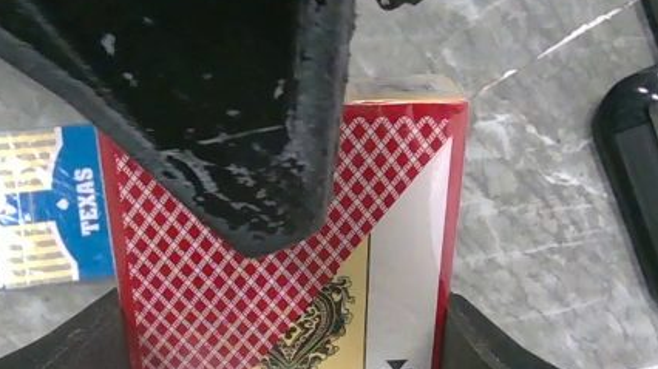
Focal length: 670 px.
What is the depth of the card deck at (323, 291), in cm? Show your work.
Real size ≈ 6.3 cm
Opposite edges: (123, 311), (449, 279)
Size in pixels = √((449 − 123)² + (311 − 279)²) = 328 px
Distance = focal length × real size / size in pixels = 670 × 6.3 / 328 = 12.9 cm
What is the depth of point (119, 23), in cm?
6.1
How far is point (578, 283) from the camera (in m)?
0.360
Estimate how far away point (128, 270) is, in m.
0.125
